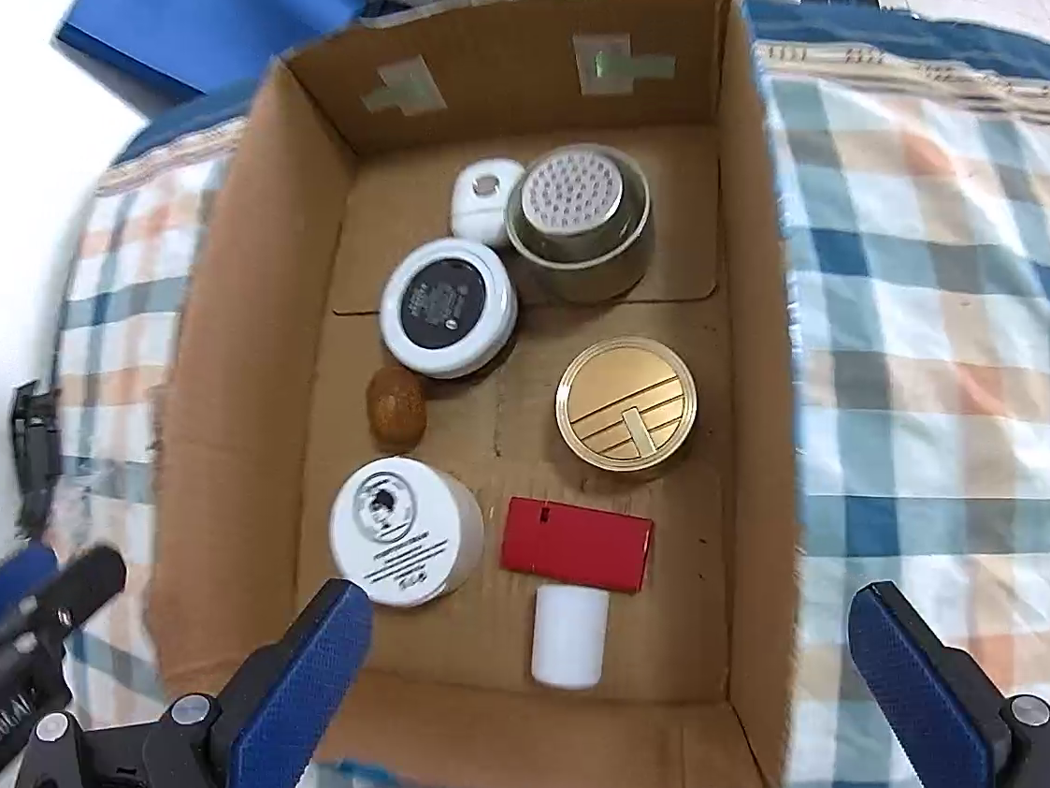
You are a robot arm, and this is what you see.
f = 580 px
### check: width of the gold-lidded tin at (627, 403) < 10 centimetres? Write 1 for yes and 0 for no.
1

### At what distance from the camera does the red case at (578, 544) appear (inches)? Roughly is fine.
Close to 10 inches.

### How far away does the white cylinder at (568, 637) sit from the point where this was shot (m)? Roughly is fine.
0.24 metres, roughly.

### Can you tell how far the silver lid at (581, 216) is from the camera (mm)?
About 245 millimetres.

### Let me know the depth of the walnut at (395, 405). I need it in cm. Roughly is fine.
About 27 centimetres.

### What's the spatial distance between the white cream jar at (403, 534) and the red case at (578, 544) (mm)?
Best guess: 80 millimetres.

